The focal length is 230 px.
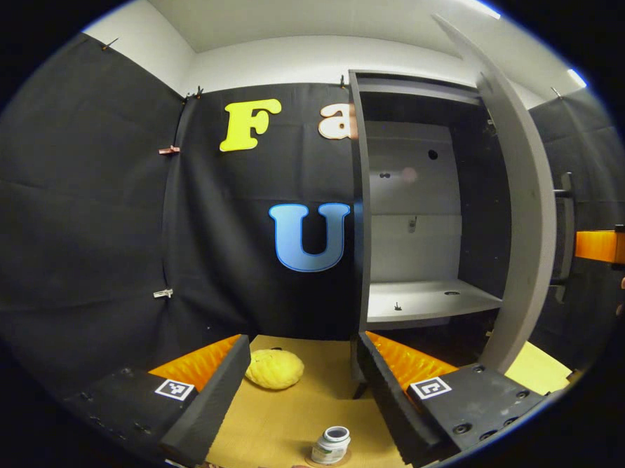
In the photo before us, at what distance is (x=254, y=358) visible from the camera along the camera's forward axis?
57.0cm

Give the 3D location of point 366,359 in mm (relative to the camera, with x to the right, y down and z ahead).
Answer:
(35, 90, 118)

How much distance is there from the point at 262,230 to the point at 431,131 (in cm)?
82.0

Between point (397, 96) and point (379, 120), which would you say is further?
point (379, 120)

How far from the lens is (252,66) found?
94.4 cm

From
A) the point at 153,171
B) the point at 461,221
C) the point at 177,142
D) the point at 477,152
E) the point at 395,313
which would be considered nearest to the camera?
the point at 395,313

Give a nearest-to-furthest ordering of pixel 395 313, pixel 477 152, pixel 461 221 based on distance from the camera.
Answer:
pixel 395 313
pixel 477 152
pixel 461 221

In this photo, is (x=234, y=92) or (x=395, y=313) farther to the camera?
(x=234, y=92)

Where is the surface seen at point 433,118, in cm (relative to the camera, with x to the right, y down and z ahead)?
(42.4, -44.6, 59.5)

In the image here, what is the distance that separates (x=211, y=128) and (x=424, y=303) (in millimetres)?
1194

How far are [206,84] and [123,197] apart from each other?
0.942 meters

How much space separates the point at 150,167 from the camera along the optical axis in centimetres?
75.5

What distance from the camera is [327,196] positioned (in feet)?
2.963

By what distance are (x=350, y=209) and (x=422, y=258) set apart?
0.356 metres

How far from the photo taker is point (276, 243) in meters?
0.910

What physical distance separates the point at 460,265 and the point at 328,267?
1.686 feet

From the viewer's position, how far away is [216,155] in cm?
92.5

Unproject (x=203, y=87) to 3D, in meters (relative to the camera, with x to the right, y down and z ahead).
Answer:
(-0.638, -0.999, 0.955)

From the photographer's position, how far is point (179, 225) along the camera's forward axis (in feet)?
2.995

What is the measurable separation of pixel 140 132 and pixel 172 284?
0.802 metres

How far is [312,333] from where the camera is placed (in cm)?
91.0

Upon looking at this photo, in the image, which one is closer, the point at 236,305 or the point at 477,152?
the point at 477,152

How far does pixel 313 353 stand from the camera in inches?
30.45
